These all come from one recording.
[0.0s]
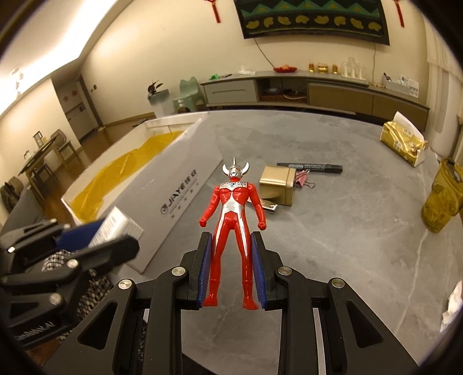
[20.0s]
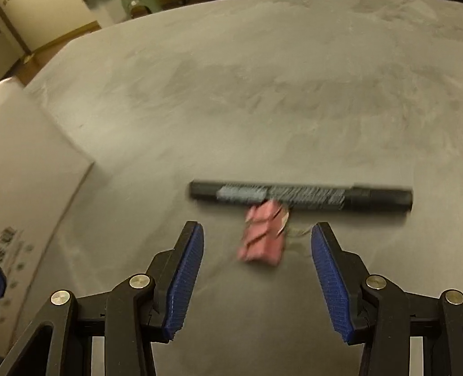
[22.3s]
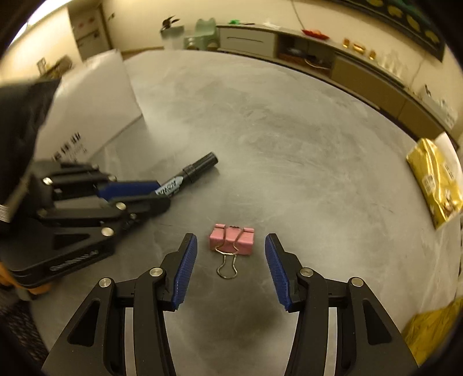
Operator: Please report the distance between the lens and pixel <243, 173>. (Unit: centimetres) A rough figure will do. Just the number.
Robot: 18
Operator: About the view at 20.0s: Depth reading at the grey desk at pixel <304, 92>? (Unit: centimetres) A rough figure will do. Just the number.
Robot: 20
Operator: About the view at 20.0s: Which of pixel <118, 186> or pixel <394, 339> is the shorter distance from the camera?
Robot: pixel <394, 339>
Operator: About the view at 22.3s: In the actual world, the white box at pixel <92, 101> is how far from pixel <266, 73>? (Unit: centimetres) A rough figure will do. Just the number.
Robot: 33
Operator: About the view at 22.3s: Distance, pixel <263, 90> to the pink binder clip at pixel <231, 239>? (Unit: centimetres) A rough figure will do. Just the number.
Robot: 26
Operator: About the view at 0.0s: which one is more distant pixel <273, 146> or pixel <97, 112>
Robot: pixel <97, 112>
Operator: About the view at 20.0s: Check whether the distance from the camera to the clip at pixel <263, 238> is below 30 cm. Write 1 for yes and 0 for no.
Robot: 1
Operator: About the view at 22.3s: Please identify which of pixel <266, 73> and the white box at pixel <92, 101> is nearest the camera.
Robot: white box at pixel <92, 101>
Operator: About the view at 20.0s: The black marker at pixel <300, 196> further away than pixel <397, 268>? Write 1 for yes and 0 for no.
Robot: 1
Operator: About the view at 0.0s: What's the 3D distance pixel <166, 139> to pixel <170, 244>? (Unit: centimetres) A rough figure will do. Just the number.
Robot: 29
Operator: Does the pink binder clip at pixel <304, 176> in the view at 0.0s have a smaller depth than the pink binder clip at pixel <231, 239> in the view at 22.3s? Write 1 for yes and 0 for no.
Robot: 0
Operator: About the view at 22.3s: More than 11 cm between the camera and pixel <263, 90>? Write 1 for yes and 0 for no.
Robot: 1
